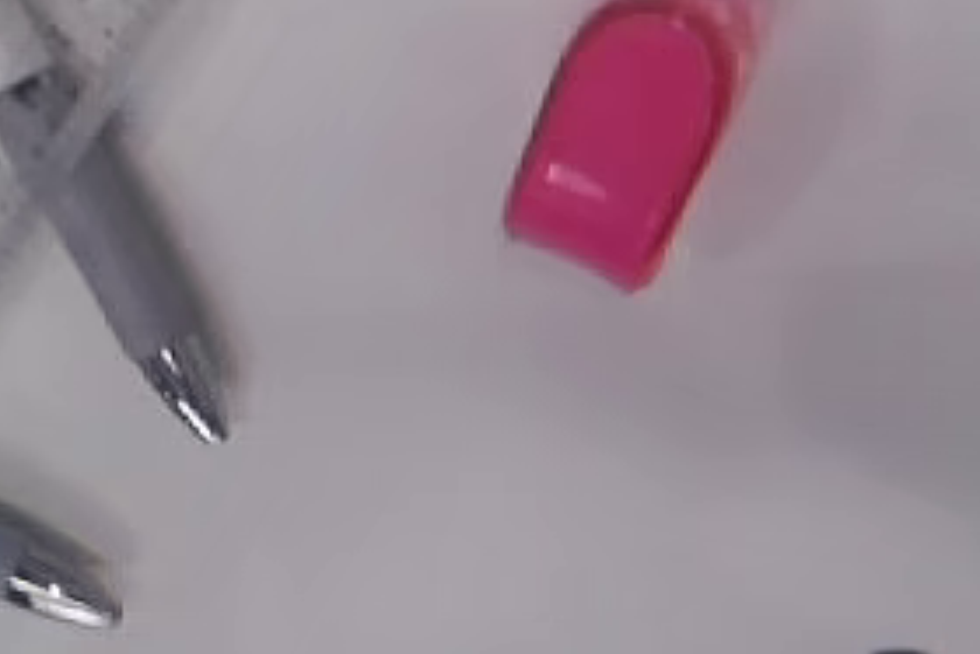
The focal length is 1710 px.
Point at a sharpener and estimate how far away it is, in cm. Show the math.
Location: (628, 148)
Endpoints: (561, 53), (730, 131)
Span in the image = √((730 - 561)² + (131 - 53)²) = 186 px
Real span ≈ 2.0 cm
Depth = focal length × real span / span in the image = 1710 × 2.0 / 186 = 18.4 cm
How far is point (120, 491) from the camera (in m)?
0.256
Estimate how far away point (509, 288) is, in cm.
22.9
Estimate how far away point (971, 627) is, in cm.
22.7
